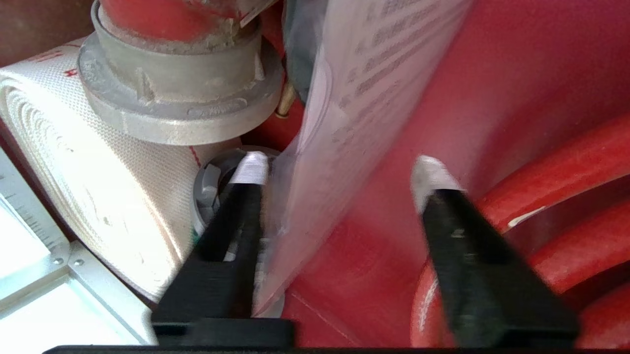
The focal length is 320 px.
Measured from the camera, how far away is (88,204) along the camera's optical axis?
0.288 m

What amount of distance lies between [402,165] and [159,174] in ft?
0.543

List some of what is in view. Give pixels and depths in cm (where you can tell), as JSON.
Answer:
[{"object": "red hose coil", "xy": [566, 196]}, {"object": "rolled white hose", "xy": [89, 172], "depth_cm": 23.5}, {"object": "silver valve coupling", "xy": [177, 93], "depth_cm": 14.6}, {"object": "clear-sleeved inspection card", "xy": [344, 99]}]

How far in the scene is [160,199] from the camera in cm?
21.4

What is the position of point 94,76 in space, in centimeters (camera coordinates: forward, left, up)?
(15.2, 10.6, 4.8)

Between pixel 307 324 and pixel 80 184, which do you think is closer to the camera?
pixel 80 184

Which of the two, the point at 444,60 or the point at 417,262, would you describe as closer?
the point at 444,60

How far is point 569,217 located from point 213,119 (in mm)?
183

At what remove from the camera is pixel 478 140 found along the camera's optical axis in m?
0.185

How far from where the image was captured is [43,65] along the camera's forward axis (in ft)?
0.675

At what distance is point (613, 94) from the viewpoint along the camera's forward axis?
0.458 feet

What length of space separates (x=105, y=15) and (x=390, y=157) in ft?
0.587

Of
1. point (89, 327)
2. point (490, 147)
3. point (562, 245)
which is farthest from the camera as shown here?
point (89, 327)

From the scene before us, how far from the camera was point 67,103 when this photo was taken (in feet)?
0.633

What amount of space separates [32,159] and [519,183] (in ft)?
1.147

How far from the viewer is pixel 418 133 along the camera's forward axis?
0.204 metres

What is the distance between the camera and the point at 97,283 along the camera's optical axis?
1.198 ft

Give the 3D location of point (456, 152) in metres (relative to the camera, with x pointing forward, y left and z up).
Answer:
(0.197, -0.086, 0.016)
